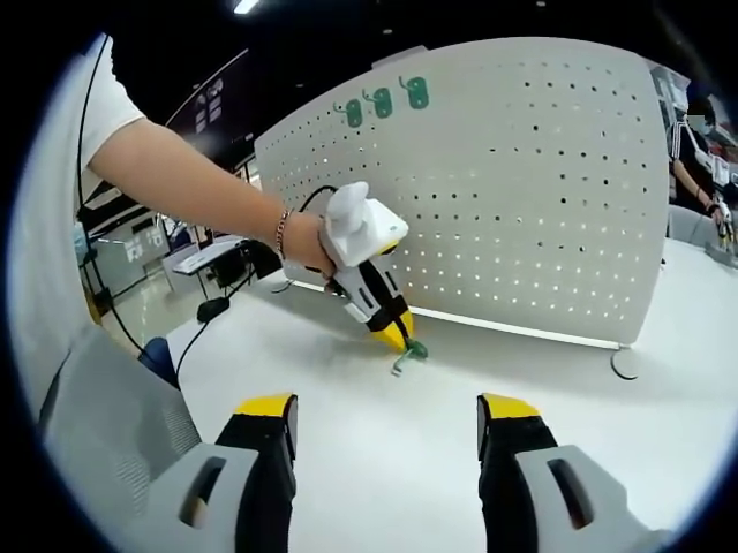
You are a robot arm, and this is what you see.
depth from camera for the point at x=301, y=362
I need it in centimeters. 31.5 cm
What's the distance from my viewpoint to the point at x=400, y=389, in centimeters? 25.0 cm
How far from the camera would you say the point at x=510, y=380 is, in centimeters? 22.7 cm
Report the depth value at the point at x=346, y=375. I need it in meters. 0.284 m
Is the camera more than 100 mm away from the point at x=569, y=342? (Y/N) Y
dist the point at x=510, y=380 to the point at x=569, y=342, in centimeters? 11.3 cm
